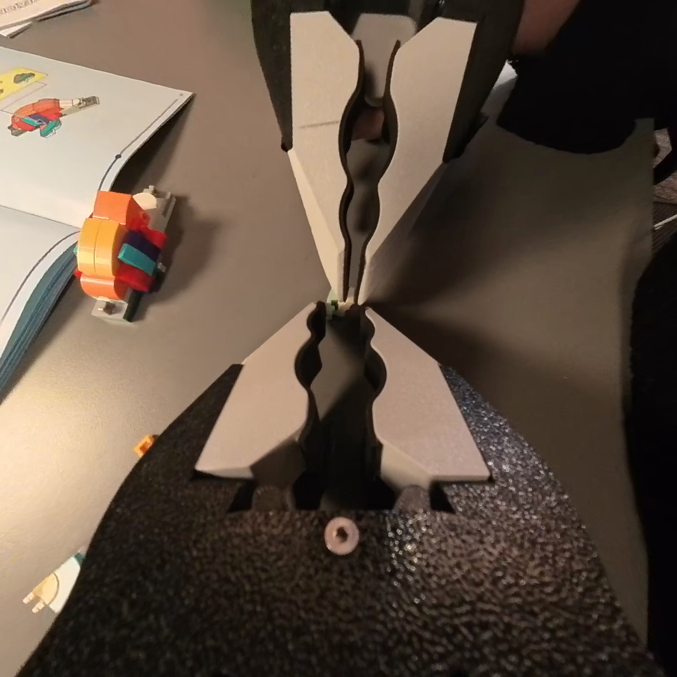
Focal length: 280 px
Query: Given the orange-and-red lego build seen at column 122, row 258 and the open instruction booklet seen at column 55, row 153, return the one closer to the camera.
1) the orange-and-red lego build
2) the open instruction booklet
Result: 1) the orange-and-red lego build
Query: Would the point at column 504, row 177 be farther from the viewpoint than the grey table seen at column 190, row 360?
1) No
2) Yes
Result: 2) Yes
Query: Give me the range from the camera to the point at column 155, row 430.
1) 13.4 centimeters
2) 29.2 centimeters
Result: 1) 13.4 centimeters
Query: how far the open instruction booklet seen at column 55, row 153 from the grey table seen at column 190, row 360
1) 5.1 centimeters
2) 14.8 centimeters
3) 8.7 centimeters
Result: 2) 14.8 centimeters
